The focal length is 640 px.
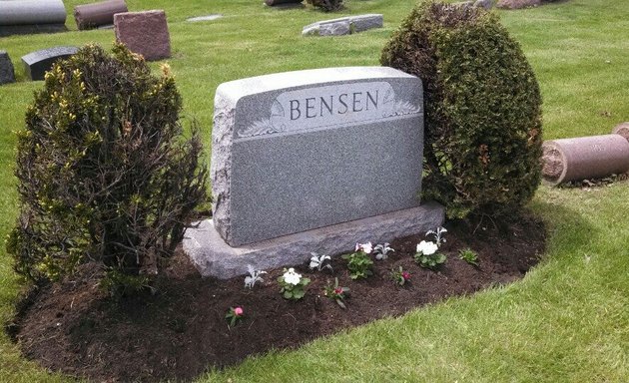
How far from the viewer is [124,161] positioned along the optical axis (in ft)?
12.0

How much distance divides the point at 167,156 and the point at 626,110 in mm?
7119

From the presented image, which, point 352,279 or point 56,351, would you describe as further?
point 352,279

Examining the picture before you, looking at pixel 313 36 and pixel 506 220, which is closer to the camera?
pixel 506 220

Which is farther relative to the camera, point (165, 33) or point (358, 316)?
point (165, 33)

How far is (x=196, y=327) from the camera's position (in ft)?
13.2

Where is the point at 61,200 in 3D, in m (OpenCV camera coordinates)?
(-1.41, 0.05, 3.58)

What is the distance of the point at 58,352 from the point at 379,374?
1922 mm

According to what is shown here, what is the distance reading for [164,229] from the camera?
13.2 feet

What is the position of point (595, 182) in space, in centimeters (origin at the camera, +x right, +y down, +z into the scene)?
(287, -10, 657)

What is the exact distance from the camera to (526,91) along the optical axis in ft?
15.9

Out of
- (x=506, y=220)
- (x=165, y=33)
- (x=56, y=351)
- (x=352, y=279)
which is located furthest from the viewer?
(x=165, y=33)

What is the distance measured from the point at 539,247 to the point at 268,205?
2.26 meters

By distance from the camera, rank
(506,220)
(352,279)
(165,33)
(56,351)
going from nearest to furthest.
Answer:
1. (56,351)
2. (352,279)
3. (506,220)
4. (165,33)

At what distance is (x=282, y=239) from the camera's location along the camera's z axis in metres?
4.73

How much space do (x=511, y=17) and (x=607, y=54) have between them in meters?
4.09

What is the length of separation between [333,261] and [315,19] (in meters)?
12.9

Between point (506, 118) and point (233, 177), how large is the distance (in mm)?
2047

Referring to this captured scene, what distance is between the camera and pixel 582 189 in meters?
6.39

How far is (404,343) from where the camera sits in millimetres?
3982

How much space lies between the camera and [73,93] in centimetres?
362

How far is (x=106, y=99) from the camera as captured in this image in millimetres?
3752

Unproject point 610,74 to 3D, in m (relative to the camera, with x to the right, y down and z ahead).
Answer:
(4.83, -1.91, 10.51)
